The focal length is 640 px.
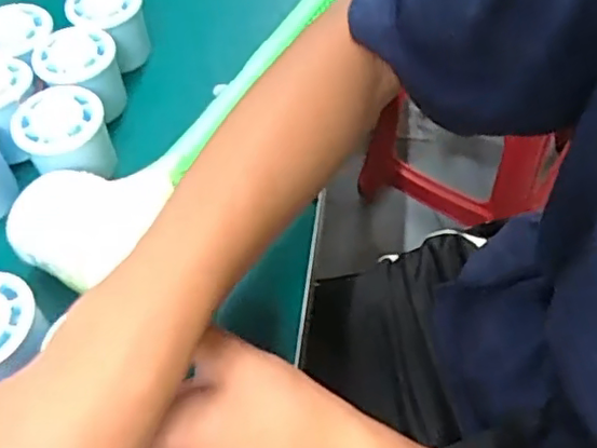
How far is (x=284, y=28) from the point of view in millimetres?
489

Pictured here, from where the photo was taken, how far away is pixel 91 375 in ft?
0.84

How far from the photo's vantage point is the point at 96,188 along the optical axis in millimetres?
399

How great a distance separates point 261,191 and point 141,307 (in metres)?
0.07

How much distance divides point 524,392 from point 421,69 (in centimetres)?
25.6

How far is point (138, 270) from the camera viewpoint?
28.5 cm

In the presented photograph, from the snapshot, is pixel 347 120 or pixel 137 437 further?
pixel 347 120

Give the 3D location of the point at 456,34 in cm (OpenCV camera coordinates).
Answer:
(7.7, -9.3, 29.8)

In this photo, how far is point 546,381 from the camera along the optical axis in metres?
0.45

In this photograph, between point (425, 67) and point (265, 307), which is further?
point (265, 307)

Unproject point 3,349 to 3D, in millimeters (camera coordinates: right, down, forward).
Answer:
(-150, 62, 341)

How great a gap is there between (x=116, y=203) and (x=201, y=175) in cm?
10.4

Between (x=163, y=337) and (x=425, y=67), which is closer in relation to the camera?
(x=163, y=337)

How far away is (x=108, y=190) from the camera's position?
399mm

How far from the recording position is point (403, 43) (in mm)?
314

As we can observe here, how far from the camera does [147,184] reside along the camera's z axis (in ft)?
1.33

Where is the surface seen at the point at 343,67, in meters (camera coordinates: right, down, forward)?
(0.025, -0.085, 0.336)

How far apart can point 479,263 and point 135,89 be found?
12.52 inches

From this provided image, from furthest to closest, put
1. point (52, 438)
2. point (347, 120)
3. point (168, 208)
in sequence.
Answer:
point (347, 120) > point (168, 208) > point (52, 438)

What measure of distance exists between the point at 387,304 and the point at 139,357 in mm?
379

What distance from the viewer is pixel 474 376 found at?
19.01 inches

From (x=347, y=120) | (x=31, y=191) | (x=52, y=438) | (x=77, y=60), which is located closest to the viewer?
(x=52, y=438)

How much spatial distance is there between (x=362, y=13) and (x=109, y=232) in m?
0.20
